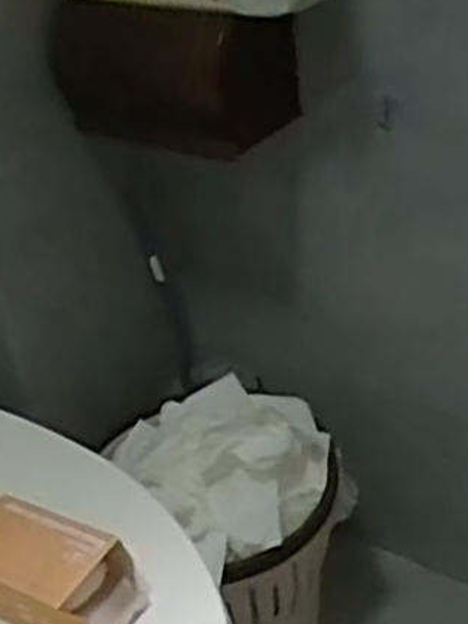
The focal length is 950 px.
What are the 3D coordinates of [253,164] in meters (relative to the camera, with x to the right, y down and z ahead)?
(0.019, -0.141, 0.908)

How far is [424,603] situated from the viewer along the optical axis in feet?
3.49

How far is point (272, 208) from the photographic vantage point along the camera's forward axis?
94.4 centimetres

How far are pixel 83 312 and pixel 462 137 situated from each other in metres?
0.42

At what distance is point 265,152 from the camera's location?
905mm

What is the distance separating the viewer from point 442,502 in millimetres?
1097

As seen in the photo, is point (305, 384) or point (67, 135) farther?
point (305, 384)

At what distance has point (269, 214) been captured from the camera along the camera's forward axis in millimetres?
948

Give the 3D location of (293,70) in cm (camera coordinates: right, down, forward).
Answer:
(5.3, -21.5, 84.7)

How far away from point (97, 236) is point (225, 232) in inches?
5.20

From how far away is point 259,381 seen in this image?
1.11 metres

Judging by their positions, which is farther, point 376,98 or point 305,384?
point 305,384

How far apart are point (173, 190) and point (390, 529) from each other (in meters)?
0.50

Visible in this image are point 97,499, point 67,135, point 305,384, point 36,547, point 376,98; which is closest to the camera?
point 36,547

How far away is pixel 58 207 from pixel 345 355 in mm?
347

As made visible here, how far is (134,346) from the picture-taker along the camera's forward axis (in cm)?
103.3

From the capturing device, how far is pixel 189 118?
2.931 ft

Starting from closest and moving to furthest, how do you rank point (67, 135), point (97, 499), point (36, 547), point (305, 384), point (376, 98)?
point (36, 547) < point (97, 499) < point (376, 98) < point (67, 135) < point (305, 384)

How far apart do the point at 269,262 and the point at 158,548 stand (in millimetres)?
391

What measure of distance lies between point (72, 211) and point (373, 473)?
1.537ft

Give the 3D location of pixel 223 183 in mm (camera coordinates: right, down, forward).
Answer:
(-10, -125, 930)

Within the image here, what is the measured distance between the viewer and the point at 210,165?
91.7 cm

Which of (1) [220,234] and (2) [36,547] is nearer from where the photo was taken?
(2) [36,547]
